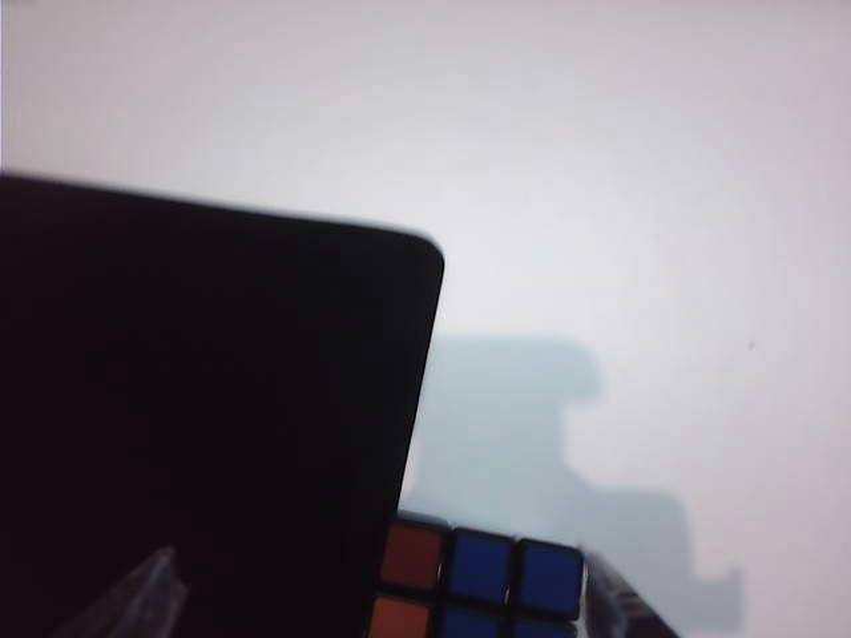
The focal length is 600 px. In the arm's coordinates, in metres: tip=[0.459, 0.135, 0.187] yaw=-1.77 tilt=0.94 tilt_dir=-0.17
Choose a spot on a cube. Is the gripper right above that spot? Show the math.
Cube: pixel (478, 578)
Spot straight below the gripper: (416, 559)
Error right in the picture: about 0.017 m
Error up in the picture: about -0.005 m
Picture right, in the arm's axes = (cos(yaw), sin(yaw)) = (cos(-1.77), sin(-1.77)) = (-0.198, -0.980)
Picture up, in the arm's axes = (-sin(yaw), cos(yaw)) = (0.980, -0.198)
Move = error right * picture right + error up * picture up = 0.017 * (-0.198, -0.980) + (-0.005) * (0.980, -0.198) = (-0.008, -0.016) m
Goal = tip + move = (0.459, 0.135) + (-0.008, -0.016) = (0.451, 0.119) m
Distance to move = sqrt((-0.008)^2 + (-0.016)^2) = 0.018 m
Lined up (within 0.02 m)? 0.018 < 0.02, so yes
